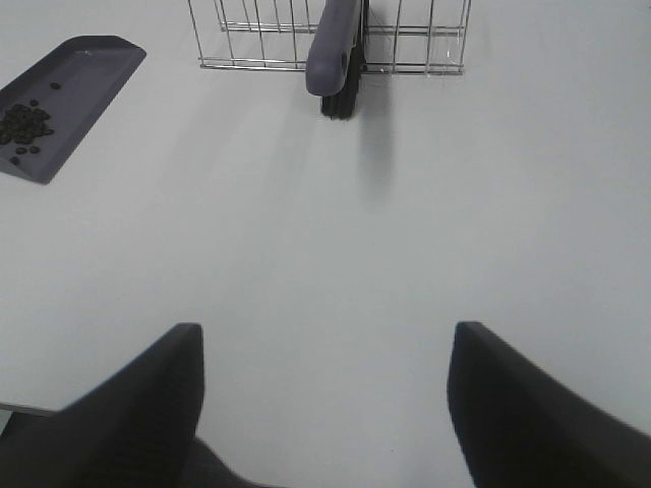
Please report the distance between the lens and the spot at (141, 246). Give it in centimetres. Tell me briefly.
About 43.5 centimeters from the camera.
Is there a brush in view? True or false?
true
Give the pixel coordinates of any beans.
(22, 124)
